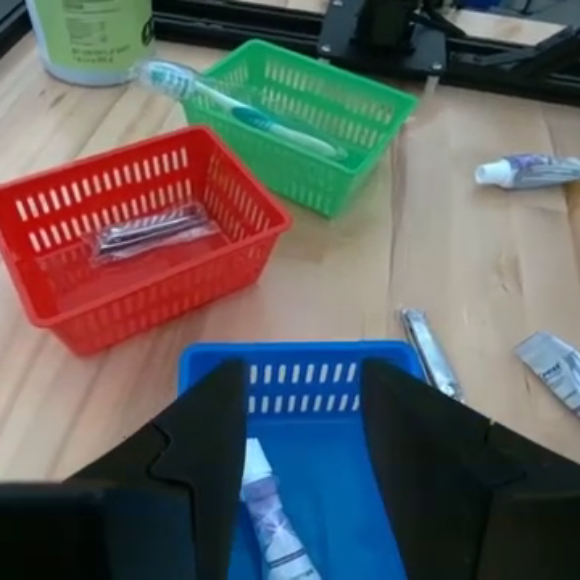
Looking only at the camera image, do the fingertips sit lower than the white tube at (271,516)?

No.

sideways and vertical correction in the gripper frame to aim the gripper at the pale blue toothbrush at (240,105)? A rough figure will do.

Go 0.02 m to the left and 0.06 m up.

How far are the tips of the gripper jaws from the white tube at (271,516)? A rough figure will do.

I estimate 0.14 m.

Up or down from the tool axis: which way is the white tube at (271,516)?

In the gripper's frame, the vertical direction toward the white tube at (271,516) is down.

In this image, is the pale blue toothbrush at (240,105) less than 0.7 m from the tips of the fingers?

Yes.

